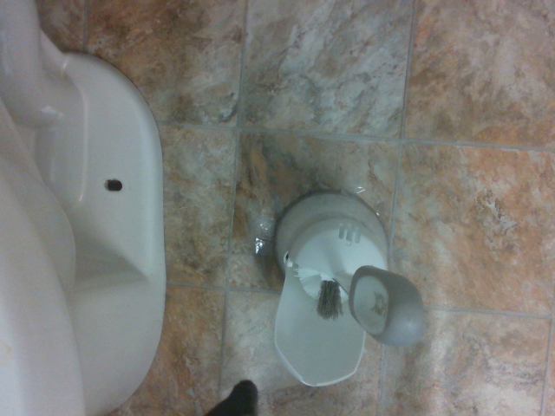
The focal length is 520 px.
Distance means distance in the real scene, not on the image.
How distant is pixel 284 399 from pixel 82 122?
1.343ft

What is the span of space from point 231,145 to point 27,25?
24.5 cm

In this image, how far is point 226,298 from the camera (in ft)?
2.106

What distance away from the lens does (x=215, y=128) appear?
63.0 centimetres

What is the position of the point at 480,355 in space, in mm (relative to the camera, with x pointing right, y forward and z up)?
(237, 623, -181)

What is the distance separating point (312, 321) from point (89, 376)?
9.14 inches

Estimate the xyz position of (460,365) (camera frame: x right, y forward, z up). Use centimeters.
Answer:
(21.4, 62.5, -19.3)

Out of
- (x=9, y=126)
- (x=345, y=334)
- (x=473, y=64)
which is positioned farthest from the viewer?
(x=473, y=64)

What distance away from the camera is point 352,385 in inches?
25.11

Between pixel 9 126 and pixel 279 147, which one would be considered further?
pixel 279 147

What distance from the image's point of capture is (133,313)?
0.594 metres

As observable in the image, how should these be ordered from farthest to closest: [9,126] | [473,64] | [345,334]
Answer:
[473,64] > [345,334] > [9,126]

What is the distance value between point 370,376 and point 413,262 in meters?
0.147

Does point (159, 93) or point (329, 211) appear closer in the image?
point (329, 211)

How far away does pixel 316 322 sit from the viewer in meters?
0.532

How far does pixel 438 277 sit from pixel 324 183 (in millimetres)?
173

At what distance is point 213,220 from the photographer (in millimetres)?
638

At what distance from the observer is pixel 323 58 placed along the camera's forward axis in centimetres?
61.2

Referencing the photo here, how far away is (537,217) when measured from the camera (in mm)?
609

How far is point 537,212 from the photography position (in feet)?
1.996

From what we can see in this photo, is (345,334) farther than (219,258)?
No

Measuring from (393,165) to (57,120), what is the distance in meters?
0.384

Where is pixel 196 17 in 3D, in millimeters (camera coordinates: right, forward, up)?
(-96, 618, 215)
